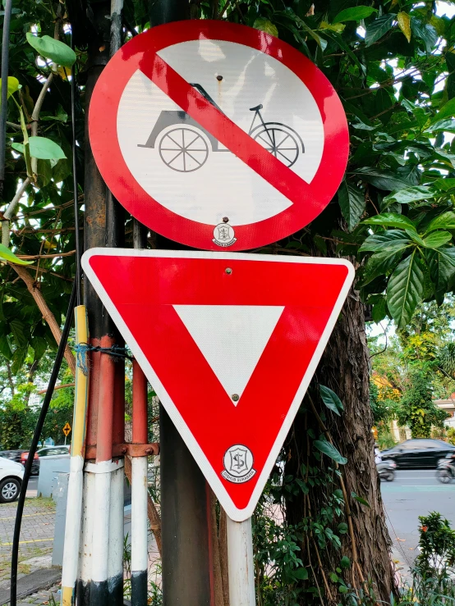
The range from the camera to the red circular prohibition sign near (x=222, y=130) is 146.5 cm.
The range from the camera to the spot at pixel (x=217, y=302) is 133.2 cm.
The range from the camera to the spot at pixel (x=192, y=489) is 140.6 cm.
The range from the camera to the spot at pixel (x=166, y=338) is 129.7 cm.
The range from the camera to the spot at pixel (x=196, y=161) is 143.1 cm.
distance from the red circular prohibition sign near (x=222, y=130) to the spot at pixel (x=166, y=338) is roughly 51.0 cm
